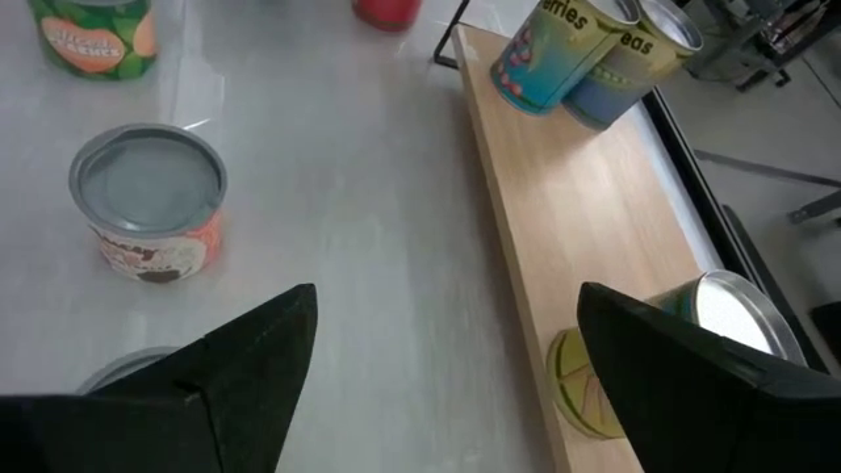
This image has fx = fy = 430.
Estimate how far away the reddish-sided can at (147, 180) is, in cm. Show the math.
Real size ~ 8.0 cm
Edges: (147, 124), (147, 280)
Apparent size = 280 - 124 = 156 px
Distance = focal length * real size / apparent size = 430 * 8.0 / 156 = 22.1 cm
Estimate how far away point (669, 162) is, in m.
0.523
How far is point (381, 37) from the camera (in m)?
0.411
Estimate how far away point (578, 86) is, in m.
0.377
